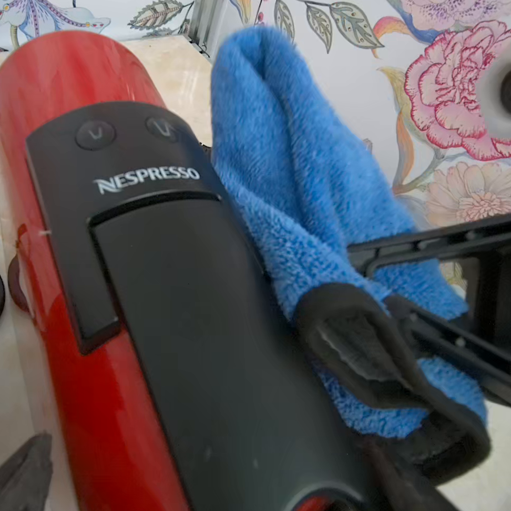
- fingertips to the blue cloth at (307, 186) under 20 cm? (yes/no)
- yes
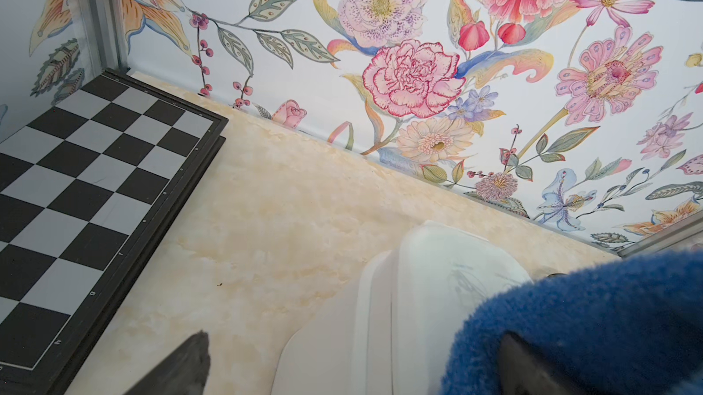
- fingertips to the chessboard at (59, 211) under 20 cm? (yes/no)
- no
